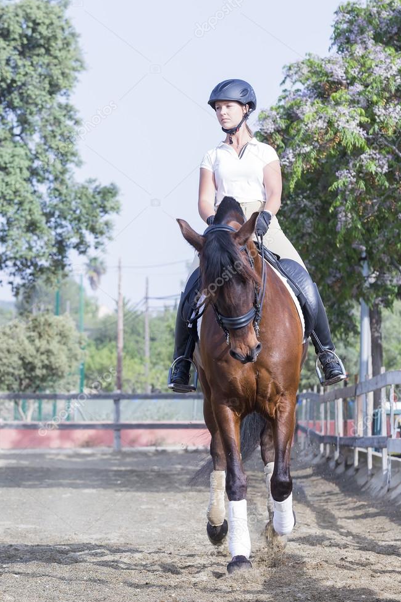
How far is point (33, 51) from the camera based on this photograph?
22.9 meters

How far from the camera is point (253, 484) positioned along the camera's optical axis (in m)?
14.7

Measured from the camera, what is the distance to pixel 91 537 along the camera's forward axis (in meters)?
8.06

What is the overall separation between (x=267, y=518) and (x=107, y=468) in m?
10.4

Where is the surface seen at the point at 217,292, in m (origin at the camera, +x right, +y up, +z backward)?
(0.10, 0.05, -4.97)

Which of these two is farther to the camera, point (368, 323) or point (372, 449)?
point (368, 323)

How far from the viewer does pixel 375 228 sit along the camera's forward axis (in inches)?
526

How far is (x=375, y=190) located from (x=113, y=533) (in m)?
7.14

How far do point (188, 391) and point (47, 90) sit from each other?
17.3m

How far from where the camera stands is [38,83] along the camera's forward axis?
22.3 meters

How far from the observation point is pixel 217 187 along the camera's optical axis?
6479 mm

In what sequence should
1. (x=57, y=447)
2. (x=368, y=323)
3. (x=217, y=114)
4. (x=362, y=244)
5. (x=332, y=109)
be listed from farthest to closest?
(x=57, y=447) > (x=368, y=323) > (x=362, y=244) > (x=332, y=109) > (x=217, y=114)

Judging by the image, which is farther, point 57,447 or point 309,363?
point 309,363

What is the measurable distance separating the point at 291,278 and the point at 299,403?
2447 centimetres

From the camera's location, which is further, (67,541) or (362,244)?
(362,244)

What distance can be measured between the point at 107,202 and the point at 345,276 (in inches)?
369

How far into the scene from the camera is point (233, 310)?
4914 mm

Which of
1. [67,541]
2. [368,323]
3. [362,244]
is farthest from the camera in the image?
[368,323]

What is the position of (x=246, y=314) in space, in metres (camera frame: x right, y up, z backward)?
(0.27, -0.08, -4.95)

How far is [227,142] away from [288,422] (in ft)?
7.50

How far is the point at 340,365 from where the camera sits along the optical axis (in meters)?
6.65

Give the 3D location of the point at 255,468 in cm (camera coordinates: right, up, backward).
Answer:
(125, -381, -1874)

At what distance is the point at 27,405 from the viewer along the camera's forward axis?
43.3 m
